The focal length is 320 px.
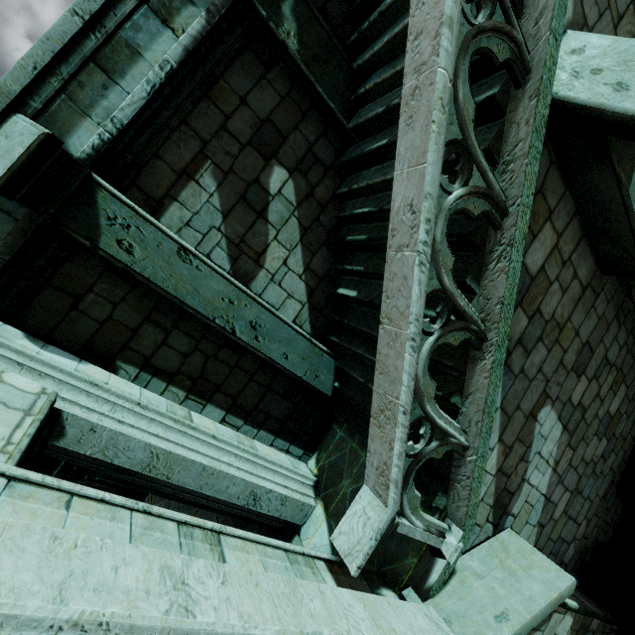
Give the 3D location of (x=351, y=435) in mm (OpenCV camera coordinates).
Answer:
(529, 1817, 4906)

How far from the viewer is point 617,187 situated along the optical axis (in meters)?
2.96

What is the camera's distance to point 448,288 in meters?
2.57

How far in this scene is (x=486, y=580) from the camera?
3.41m

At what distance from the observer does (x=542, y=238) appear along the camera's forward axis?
127 inches

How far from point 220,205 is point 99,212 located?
133 centimetres

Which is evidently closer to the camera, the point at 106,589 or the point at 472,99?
the point at 106,589

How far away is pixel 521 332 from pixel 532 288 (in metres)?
0.48

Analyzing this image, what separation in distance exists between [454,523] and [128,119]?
543 centimetres

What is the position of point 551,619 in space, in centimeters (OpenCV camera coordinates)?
(258, 334, 351)

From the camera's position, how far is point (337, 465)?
4762mm

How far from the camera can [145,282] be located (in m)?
3.65

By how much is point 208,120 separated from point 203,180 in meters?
0.69

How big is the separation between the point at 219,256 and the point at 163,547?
125 inches

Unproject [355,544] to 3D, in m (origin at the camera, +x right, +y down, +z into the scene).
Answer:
(0.32, 1.89, 2.64)

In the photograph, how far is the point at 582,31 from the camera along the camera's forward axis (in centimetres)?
291

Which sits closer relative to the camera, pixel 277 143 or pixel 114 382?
pixel 114 382

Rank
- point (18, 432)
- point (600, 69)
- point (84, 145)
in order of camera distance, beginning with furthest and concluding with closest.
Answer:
point (84, 145)
point (600, 69)
point (18, 432)

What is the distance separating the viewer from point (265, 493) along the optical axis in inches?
164

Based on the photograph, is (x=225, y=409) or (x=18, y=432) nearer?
(x=18, y=432)

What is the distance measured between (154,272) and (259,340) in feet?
5.16

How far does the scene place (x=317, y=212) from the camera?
15.6ft

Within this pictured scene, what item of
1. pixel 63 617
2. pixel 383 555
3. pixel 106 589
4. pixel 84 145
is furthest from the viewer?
pixel 383 555
